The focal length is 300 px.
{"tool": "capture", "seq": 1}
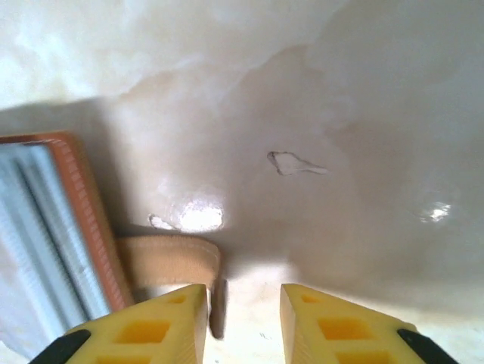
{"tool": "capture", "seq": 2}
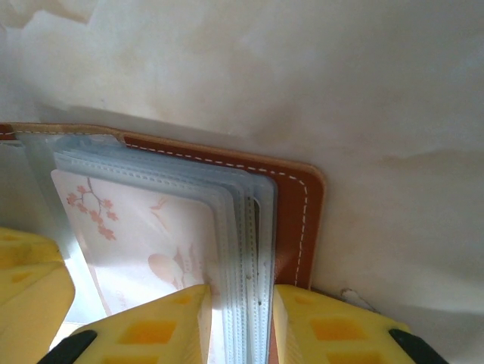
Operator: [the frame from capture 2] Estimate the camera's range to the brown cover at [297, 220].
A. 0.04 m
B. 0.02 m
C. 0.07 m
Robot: C
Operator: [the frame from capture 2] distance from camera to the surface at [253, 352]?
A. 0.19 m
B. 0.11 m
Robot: B
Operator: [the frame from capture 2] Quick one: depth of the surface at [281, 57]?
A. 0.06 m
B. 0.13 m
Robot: A
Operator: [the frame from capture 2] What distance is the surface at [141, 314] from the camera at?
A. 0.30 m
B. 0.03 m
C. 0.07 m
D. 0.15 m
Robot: C
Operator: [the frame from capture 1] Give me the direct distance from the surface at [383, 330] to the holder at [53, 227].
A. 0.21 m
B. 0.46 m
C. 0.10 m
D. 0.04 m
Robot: C
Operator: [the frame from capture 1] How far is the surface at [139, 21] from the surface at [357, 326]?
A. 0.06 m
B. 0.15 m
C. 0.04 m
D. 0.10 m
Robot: D
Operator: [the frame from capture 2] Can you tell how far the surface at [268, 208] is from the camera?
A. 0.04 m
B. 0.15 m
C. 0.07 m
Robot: C
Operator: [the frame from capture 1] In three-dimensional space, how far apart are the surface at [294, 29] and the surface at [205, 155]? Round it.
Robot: 0.04 m
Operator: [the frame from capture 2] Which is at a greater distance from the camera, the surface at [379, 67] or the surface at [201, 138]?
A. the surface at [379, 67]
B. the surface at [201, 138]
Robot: B
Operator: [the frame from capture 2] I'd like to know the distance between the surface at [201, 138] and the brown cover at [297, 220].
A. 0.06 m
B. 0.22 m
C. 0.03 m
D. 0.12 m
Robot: C
